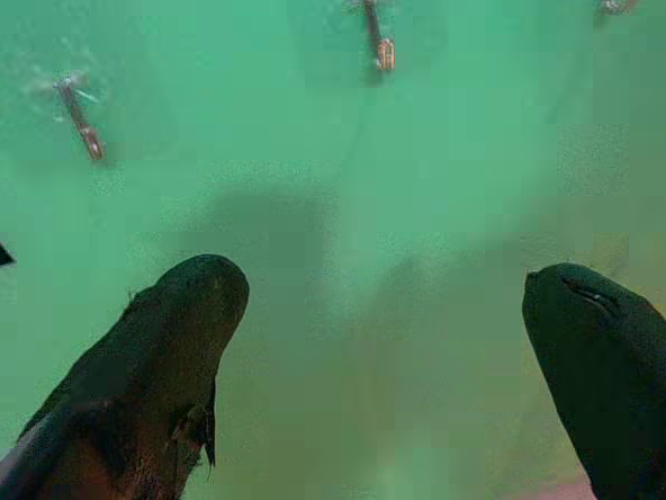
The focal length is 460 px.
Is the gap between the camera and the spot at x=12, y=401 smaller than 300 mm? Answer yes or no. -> Yes.
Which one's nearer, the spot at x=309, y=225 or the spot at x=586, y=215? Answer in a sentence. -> Between the spot at x=309, y=225 and the spot at x=586, y=215, the one that comes first in depth is the spot at x=309, y=225.
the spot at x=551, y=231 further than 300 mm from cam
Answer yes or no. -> No.
